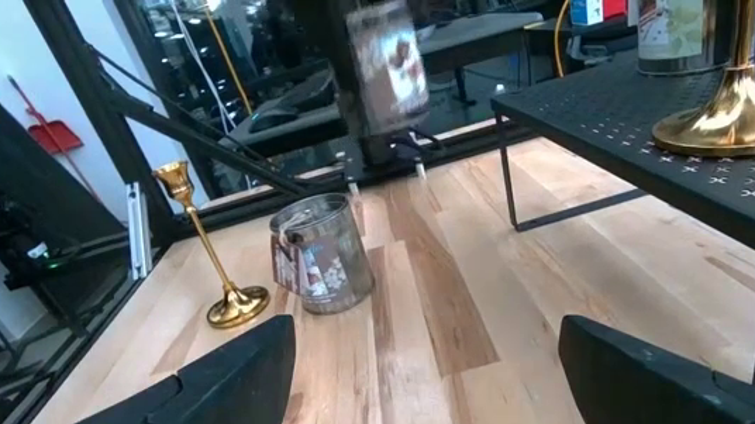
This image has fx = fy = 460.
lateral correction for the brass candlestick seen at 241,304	Left.
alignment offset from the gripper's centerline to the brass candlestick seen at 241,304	Left by 7 inches; down by 6 inches.
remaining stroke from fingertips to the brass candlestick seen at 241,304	13 inches.
